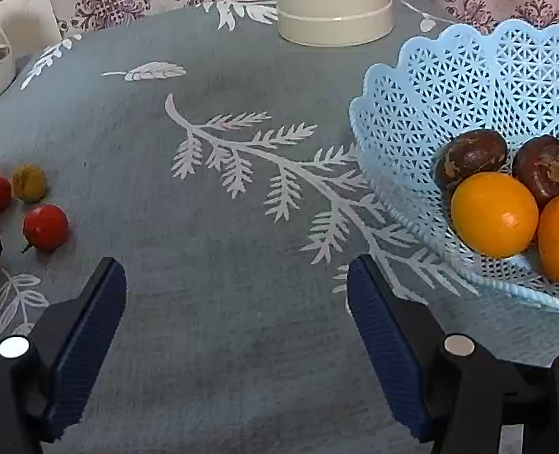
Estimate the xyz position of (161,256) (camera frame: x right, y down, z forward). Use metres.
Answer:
(-0.061, 0.016, 0.214)

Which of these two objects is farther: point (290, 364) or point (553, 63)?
point (553, 63)

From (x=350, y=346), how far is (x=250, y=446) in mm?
56

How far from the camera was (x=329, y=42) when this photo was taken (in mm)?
368

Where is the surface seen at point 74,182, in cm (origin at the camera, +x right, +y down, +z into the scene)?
(-14.5, -2.8, 27.2)

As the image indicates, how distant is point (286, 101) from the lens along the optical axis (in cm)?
30.3

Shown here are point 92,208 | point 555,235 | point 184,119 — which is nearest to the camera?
point 555,235

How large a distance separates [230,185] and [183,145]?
61mm

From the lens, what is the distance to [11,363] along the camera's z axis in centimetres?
6.7

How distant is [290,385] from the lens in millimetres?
156

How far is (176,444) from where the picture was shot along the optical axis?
141 mm

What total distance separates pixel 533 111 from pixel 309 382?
218 mm

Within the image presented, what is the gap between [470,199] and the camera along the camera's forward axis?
0.566ft

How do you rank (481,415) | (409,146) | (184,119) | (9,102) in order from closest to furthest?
(481,415) < (409,146) < (184,119) < (9,102)

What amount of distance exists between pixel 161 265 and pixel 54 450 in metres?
0.108

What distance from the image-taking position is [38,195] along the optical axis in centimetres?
26.0

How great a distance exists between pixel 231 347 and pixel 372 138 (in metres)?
0.117

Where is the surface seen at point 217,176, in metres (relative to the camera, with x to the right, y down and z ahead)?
(-0.038, -0.031, 0.253)

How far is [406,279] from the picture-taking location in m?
0.184

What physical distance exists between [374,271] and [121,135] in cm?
25.7

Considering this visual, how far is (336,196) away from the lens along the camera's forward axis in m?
0.229

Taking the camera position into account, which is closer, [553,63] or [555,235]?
[555,235]

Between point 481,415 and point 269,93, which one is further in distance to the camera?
point 269,93
